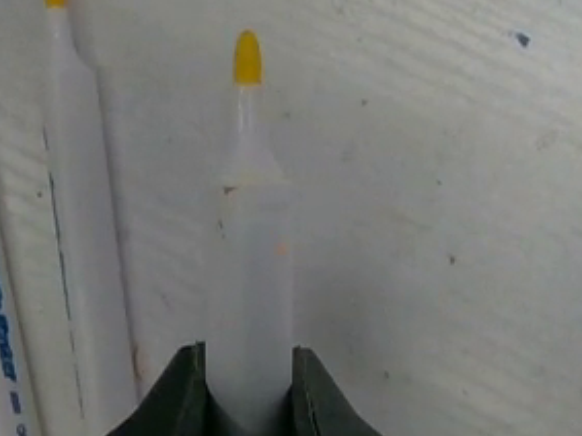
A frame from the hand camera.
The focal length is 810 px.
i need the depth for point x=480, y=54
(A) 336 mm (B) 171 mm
B
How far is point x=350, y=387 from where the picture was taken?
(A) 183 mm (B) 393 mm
A
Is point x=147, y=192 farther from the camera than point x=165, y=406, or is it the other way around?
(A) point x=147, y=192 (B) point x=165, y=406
A
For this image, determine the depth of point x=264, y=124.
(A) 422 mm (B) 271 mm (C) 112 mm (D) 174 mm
D
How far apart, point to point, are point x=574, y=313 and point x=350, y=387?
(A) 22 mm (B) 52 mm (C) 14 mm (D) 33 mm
B
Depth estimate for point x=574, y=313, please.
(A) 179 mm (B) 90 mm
A
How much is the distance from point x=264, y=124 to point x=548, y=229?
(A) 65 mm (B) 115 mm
A
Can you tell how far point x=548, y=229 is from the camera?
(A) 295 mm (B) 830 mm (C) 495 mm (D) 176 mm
D
